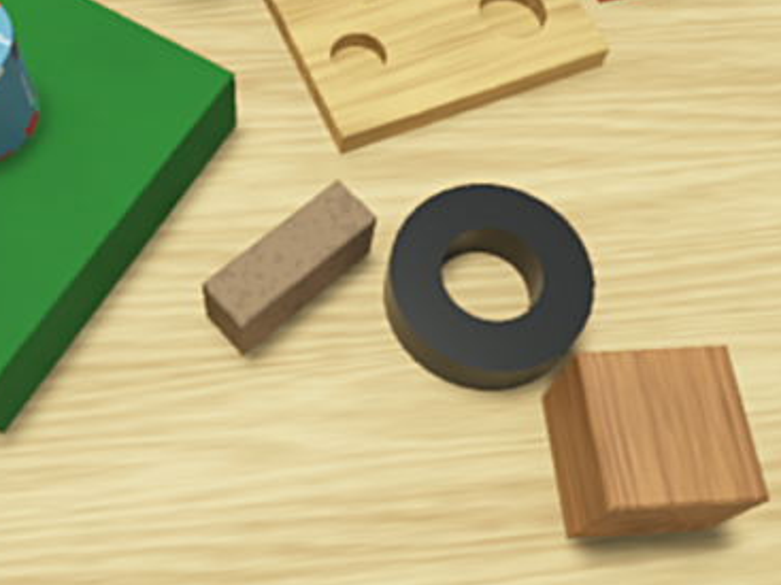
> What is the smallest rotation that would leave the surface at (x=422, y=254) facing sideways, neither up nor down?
about 90 degrees
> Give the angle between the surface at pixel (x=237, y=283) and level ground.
about 0 degrees
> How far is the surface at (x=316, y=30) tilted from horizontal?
about 0 degrees
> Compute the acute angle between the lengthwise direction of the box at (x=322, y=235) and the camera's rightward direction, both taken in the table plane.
about 44 degrees
